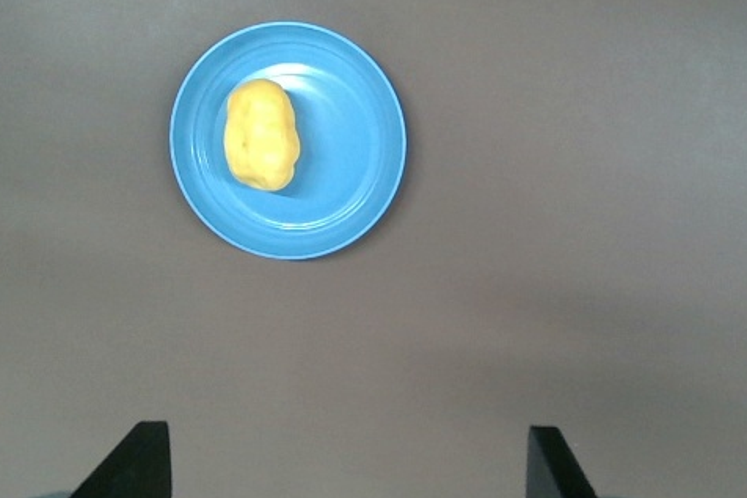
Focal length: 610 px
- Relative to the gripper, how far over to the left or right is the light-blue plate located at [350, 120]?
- 2.3 cm left
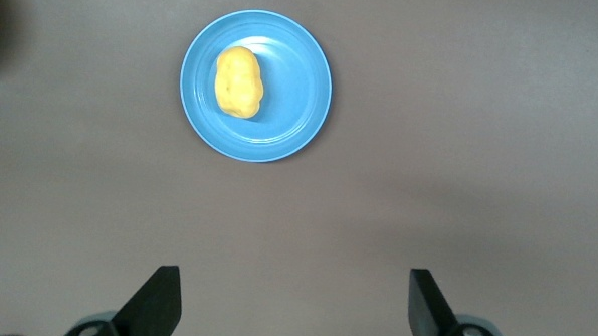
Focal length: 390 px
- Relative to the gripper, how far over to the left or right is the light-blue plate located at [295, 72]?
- 2.3 cm left
